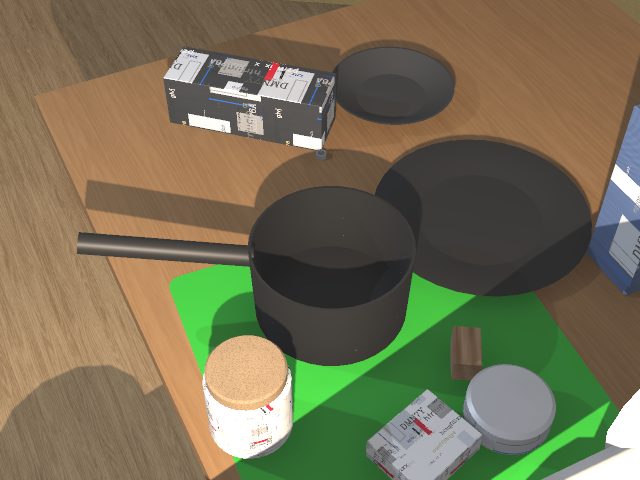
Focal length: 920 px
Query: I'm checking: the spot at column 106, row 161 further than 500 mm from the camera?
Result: yes
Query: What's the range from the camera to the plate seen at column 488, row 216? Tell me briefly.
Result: About 1082 mm.
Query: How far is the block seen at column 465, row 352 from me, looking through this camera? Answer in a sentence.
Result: I'd estimate 920 mm.
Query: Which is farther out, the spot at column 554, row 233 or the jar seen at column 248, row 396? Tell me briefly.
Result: The spot at column 554, row 233.
